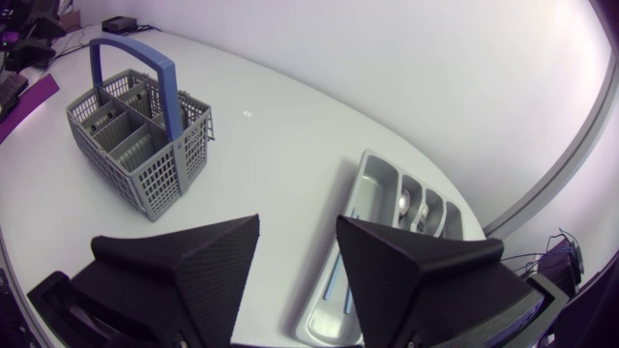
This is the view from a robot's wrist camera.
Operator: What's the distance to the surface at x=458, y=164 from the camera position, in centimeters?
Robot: 62.9
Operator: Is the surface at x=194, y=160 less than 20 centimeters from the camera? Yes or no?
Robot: no
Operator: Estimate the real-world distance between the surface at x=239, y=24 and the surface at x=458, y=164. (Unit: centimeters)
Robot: 90.4
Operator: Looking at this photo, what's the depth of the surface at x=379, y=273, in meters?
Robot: 0.061
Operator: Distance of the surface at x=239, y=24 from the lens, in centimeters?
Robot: 62.5
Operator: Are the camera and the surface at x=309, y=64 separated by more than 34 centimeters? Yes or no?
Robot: yes
